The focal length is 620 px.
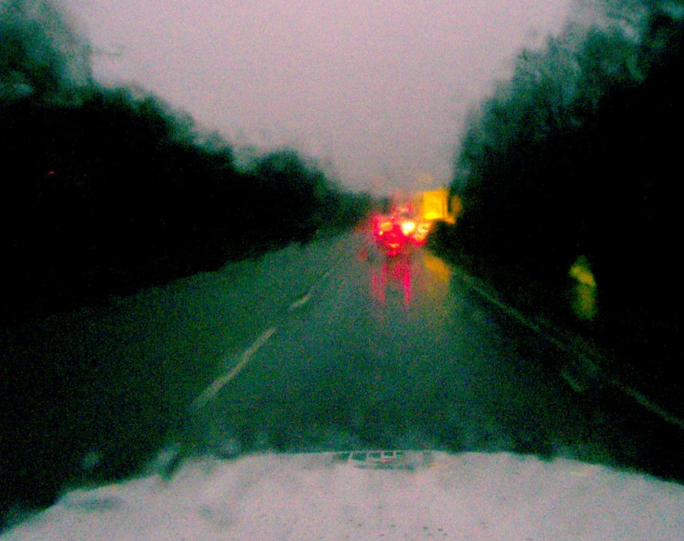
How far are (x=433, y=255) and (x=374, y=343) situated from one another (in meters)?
50.3

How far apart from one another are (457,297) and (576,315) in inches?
1916

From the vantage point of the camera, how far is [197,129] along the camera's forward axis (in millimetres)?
35844

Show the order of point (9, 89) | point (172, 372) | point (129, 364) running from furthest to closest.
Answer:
1. point (9, 89)
2. point (129, 364)
3. point (172, 372)

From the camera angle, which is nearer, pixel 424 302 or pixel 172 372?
pixel 172 372

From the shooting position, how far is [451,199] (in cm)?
5671

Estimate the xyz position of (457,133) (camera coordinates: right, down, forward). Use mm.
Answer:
(10637, -12383, 55452)

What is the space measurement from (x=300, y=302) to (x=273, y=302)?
52 cm

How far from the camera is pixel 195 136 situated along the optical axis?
3380 centimetres

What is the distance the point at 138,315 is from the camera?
1058cm

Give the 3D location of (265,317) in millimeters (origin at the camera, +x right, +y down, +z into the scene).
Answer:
(-1212, 737, 10162)

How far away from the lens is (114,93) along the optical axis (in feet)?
86.7

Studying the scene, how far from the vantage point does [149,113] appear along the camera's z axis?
97.4 ft

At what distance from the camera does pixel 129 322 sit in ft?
32.3

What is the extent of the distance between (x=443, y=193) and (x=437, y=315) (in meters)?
11.1

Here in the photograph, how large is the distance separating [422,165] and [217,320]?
4881 centimetres

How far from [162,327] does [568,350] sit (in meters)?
5.74

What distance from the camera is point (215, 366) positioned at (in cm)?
684

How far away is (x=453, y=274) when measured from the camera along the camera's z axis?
5721 cm

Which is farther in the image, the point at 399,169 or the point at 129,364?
the point at 399,169

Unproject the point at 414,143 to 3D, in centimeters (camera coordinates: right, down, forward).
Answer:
(678, -1151, 5634)

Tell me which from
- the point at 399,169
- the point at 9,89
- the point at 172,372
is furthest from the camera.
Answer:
the point at 399,169
